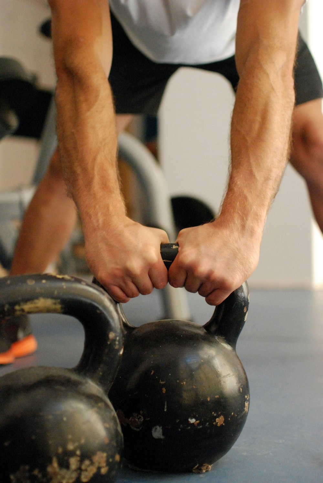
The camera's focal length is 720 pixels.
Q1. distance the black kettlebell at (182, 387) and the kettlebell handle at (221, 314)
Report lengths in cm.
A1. 10.9 cm

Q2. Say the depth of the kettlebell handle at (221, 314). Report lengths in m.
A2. 0.876 m

